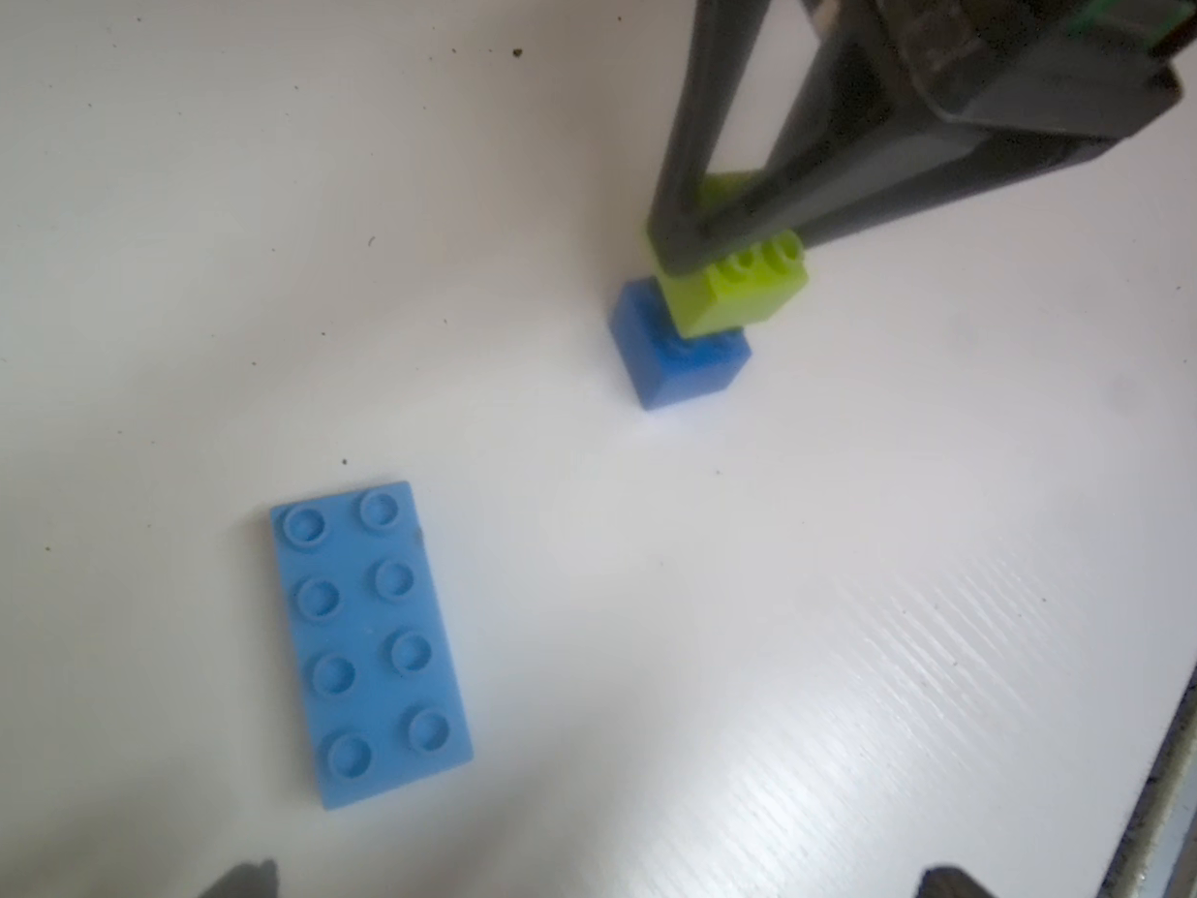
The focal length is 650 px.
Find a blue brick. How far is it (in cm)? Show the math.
Pixel: (384, 718)
Endpoints: (335, 495), (399, 786)
Span in pixels = sqrt((399 - 335)^2 + (786 - 495)^2) = 298 px
Real span ≈ 6.2 cm
Depth = focal length * real span / span in pixels = 650 * 6.2 / 298 = 13.5 cm
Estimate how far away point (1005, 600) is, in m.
0.214
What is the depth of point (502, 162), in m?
0.216
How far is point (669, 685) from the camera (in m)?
0.176
